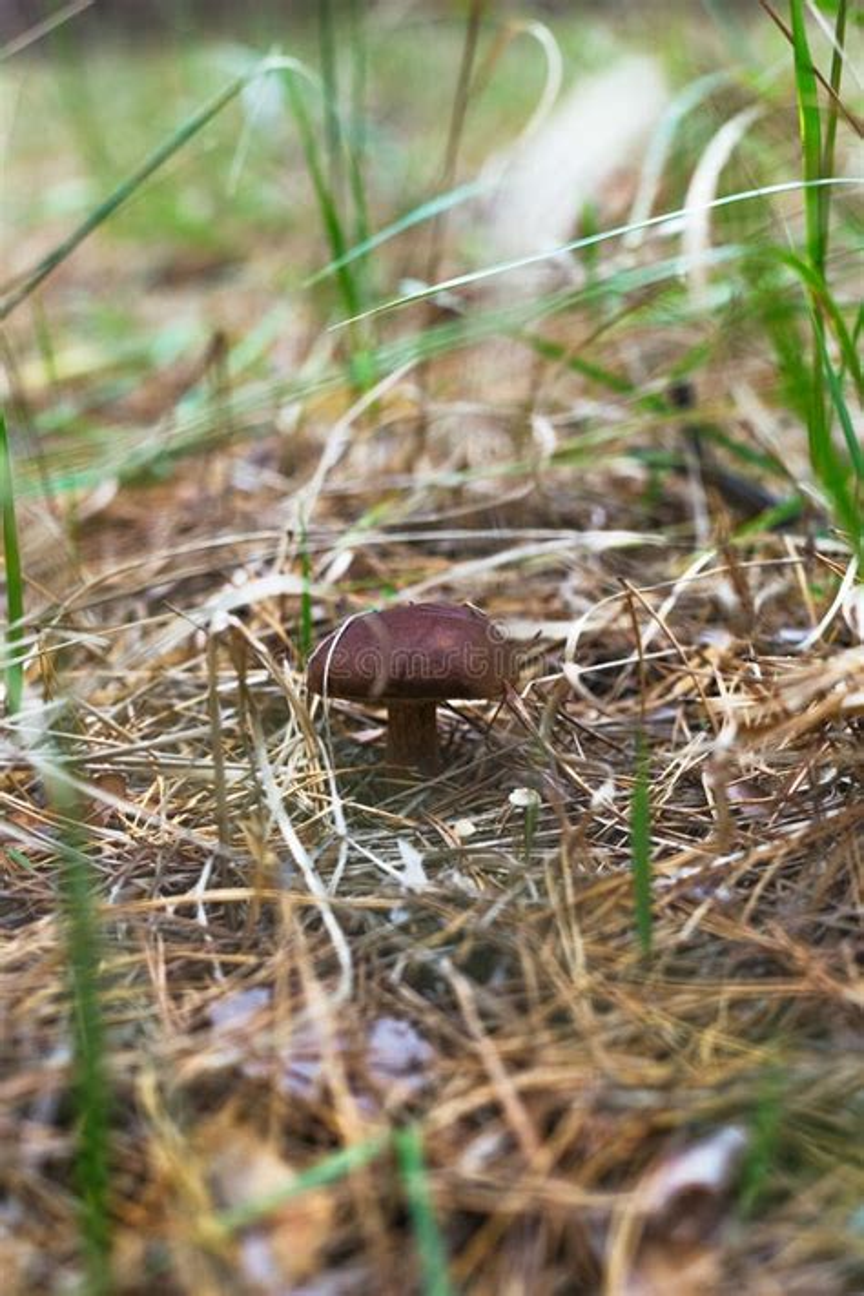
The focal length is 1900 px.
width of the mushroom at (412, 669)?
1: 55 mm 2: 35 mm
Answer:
1
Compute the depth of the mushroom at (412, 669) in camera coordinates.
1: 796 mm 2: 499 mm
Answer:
2
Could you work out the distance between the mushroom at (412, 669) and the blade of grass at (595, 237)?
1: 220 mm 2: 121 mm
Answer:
2
